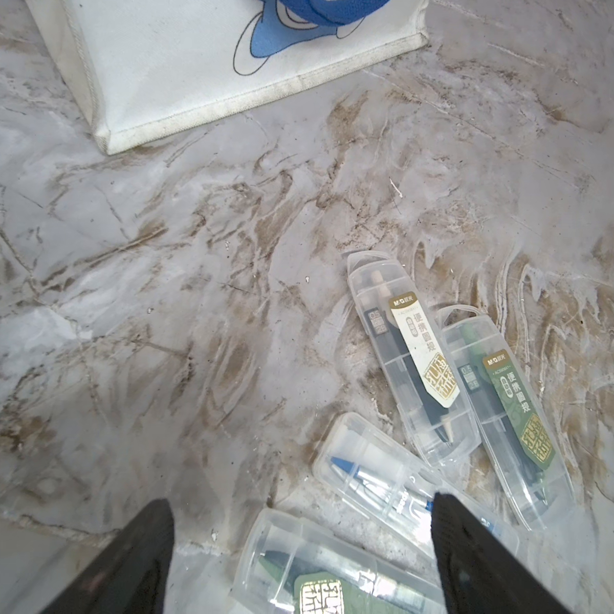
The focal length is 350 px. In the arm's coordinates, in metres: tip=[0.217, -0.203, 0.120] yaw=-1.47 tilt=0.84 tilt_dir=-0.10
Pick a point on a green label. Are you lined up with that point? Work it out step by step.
Green label: at (511, 389)
Spot straight below the gripper: (263, 483)
Offset right in the image ~ 0.159 m
Offset up in the image ~ 0.051 m
Image right, in the arm's axes = (cos(yaw), sin(yaw)) = (cos(-1.47), sin(-1.47)) = (0.101, -0.995)
Image up, in the arm's axes = (-sin(yaw), cos(yaw)) = (0.995, 0.101)
Move = offset right * image right + offset up * image up = 0.159 * (0.101, -0.995) + 0.051 * (0.995, 0.101) = (0.067, -0.153) m
Target = tip + move = (0.217, -0.203) + (0.067, -0.153) = (0.284, -0.356) m
Length of the move = sqrt(0.067**2 + (-0.153)**2) = 0.167 m
Lined up (within 0.02 m)? 0.167 >= 0.02, so no
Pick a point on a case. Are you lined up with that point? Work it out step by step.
Case: at (442, 431)
Spot straight below the gripper: (263, 483)
Offset right in the image ~ 0.111 m
Offset up in the image ~ 0.027 m
Image right, in the arm's axes = (cos(yaw), sin(yaw)) = (cos(-1.47), sin(-1.47)) = (0.101, -0.995)
Image up, in the arm's axes = (-sin(yaw), cos(yaw)) = (0.995, 0.101)
Move = offset right * image right + offset up * image up = 0.111 * (0.101, -0.995) + 0.027 * (0.995, 0.101) = (0.038, -0.108) m
Target = tip + move = (0.217, -0.203) + (0.038, -0.108) = (0.255, -0.311) m
Length of the move = sqrt(0.038**2 + (-0.108)**2) = 0.114 m
Lined up (within 0.02 m)? 0.114 >= 0.02, so no
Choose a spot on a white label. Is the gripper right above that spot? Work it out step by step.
White label: at (405, 305)
Spot straight below the gripper: (263, 483)
Offset right in the image ~ 0.089 m
Offset up in the image ~ 0.101 m
Image right, in the arm's axes = (cos(yaw), sin(yaw)) = (cos(-1.47), sin(-1.47)) = (0.101, -0.995)
Image up, in the arm's axes = (-sin(yaw), cos(yaw)) = (0.995, 0.101)
Move = offset right * image right + offset up * image up = 0.089 * (0.101, -0.995) + 0.101 * (0.995, 0.101) = (0.109, -0.078) m
Target = tip + move = (0.217, -0.203) + (0.109, -0.078) = (0.326, -0.281) m
Length of the move = sqrt(0.109**2 + (-0.078)**2) = 0.134 m
Lined up (within 0.02 m)? 0.134 >= 0.02, so no
